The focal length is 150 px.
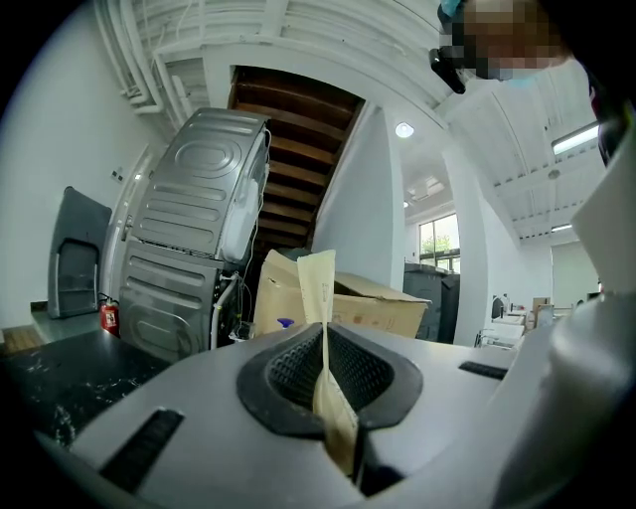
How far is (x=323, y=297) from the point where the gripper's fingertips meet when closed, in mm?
20

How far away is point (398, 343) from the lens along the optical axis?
0.069 meters

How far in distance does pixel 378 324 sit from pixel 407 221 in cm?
520.9

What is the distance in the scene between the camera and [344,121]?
3.928ft

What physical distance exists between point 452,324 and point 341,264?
116.8cm

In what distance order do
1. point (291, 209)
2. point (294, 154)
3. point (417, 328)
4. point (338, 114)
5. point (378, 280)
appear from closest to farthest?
point (417, 328) → point (378, 280) → point (338, 114) → point (294, 154) → point (291, 209)

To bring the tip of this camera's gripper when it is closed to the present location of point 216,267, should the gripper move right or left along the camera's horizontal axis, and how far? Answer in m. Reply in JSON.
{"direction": "left", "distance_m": 0.418}

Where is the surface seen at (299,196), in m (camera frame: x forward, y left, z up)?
(1.780, 0.254, 0.691)

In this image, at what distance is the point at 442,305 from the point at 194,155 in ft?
6.655

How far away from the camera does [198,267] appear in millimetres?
493

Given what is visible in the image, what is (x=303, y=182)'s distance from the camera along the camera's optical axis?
1.650m

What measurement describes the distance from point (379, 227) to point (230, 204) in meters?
0.812

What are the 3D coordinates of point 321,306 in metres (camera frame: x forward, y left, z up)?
(0.118, -0.001, -0.045)

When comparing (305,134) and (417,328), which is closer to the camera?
(417,328)

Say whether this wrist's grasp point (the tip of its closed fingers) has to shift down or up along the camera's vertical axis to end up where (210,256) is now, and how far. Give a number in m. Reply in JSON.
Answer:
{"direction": "up", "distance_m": 0.034}

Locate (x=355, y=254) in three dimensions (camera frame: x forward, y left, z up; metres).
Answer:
(1.100, -0.262, -0.014)

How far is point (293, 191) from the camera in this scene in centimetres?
175.8

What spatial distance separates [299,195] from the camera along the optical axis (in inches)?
70.08

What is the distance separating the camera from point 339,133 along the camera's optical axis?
1.282m

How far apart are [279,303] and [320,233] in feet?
6.052

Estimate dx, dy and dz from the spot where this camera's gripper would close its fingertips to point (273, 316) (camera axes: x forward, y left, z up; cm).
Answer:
(22.1, 11.8, -10.0)

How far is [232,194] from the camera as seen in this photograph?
57.2cm

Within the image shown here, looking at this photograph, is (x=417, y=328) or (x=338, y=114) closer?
(x=417, y=328)

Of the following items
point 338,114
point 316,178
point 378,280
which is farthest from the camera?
point 316,178

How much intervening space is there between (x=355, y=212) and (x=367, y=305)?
3.246 feet

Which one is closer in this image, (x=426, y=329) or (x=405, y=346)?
(x=405, y=346)

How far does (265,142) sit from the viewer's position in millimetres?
781
